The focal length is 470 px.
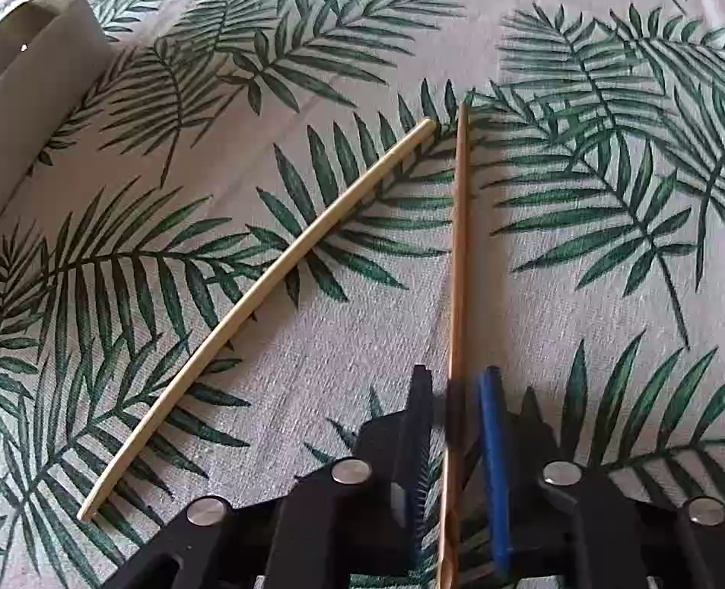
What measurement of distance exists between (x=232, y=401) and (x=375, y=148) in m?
0.10

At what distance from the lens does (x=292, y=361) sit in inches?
5.56

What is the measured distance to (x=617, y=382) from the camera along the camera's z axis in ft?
0.40

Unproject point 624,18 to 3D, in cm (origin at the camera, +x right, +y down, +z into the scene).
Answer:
(13.3, -14.8, 18.9)

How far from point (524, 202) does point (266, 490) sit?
0.12 meters

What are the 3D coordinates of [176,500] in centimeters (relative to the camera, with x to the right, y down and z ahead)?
(-6.1, 6.4, 12.9)

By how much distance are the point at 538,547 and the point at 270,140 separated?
0.558ft

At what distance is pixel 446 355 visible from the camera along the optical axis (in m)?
0.13

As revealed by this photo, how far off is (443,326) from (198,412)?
0.08 metres

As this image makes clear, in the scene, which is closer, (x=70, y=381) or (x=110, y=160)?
(x=70, y=381)

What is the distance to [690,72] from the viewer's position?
0.17 metres

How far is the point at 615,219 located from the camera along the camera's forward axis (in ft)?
0.47

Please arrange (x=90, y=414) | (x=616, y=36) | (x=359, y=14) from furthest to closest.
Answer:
(x=359, y=14) > (x=616, y=36) > (x=90, y=414)

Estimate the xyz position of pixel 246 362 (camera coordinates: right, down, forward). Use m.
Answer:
(-0.037, 0.021, 0.144)

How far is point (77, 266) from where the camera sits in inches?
6.86

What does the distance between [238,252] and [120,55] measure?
0.639 ft

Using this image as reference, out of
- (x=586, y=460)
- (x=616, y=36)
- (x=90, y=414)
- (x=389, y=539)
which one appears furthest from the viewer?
(x=616, y=36)

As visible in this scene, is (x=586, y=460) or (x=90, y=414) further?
(x=90, y=414)

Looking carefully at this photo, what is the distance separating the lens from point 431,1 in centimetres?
21.2

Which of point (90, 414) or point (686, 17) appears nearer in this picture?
point (90, 414)

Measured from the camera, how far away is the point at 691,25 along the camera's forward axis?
18.3 centimetres

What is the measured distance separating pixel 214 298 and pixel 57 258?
9.3 cm

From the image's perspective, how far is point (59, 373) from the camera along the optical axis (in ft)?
0.51
